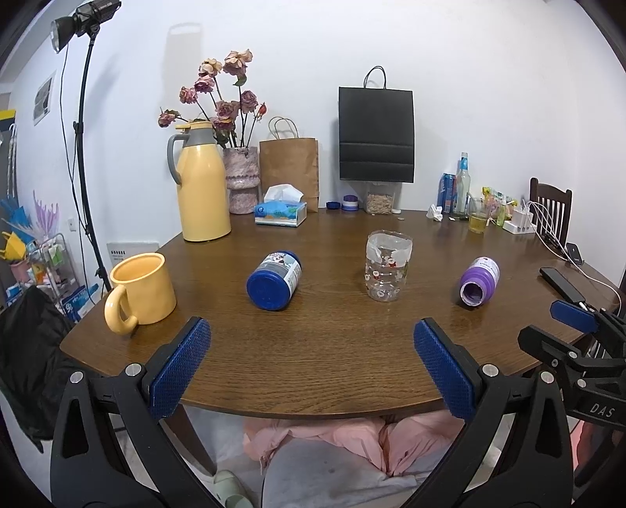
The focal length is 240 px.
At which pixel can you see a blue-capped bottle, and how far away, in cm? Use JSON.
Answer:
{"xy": [273, 279], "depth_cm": 30.6}

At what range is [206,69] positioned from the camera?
1.728ft

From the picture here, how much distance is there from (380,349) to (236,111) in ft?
2.358

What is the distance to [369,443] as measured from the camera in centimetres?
26.0

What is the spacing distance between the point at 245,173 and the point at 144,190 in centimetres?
56.0

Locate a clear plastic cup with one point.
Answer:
(387, 268)

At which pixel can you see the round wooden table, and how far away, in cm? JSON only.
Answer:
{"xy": [313, 371], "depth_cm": 23.3}

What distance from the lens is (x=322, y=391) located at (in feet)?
0.683

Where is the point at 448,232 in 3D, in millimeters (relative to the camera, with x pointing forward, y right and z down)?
(662, 427, -51)

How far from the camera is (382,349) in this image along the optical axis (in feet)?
0.852

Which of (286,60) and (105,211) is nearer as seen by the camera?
(286,60)

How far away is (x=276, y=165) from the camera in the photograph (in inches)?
31.69

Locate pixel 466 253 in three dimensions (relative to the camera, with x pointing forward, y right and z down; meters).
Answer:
(0.510, 0.386, 0.012)

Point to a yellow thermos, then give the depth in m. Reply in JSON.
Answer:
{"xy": [201, 183], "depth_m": 0.526}

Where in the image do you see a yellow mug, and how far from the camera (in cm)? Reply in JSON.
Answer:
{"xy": [141, 289], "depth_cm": 26.1}

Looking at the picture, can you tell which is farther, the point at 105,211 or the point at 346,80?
the point at 105,211

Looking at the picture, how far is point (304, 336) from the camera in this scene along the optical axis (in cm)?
28.4

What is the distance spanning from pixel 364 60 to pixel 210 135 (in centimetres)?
63.1

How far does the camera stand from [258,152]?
0.788 m

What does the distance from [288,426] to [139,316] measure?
281mm

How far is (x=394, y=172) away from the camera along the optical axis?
726mm

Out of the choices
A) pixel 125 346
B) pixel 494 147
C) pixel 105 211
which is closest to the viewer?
pixel 125 346
